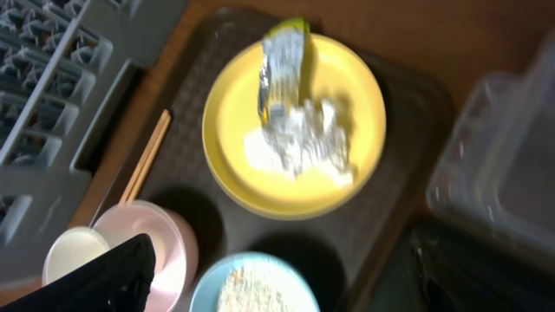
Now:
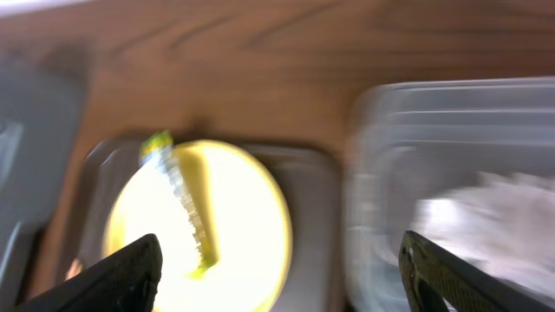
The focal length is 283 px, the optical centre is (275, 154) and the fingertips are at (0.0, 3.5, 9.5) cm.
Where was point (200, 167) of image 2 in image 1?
[316, 60]
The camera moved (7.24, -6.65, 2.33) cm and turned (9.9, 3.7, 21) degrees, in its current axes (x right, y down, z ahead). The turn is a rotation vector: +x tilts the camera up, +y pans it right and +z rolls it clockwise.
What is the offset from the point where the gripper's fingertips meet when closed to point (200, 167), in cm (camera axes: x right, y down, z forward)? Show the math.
Same point in image 1: (316, 60)
Lens distortion: small
Without the rotation = (316, 60) rotated by (-9.9, -3.7, -21) degrees = (270, 106)
Parallax in x = 270 − 200 = 70 px
Pixels from centre = 270 − 275 = -5 px
Depth = (focal length × move right − pixels from centre × move ahead) ÷ parallax = (283 × 7.24 − (-5) × 2.33) ÷ 70 = (2048.92 − (-11.65)) ÷ 70 = 2060.57 ÷ 70 = 29.4 cm
Right of the camera = (x − centre x) × depth ÷ focal length = (200 − 275) × 29.4 ÷ 283 = -7.8 cm
Down from the camera = (y − centre y) × depth ÷ focal length = (167 − 154) × 29.4 ÷ 283 = 1.4 cm
From the fingertips = (right, down, depth) − fingertips = (-7.8, 1.4, 29.4) − (0.0, 3.5, 9.5) = (-7.8, -2.1, 19.9) cm
If I closed now, would that point be between the fingertips? no
